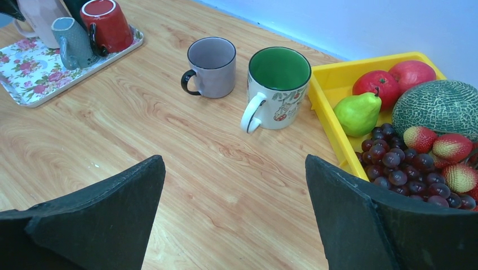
The width across the grey mug @ (76, 55) works out to sixty-one millimetres.
From the yellow fruit bin @ (334, 78) to the red mug @ (110, 34) it is four hundred eighty-nine millimetres.
The camera is separated from the red mug @ (110, 34) by five hundred twenty-nine millimetres.
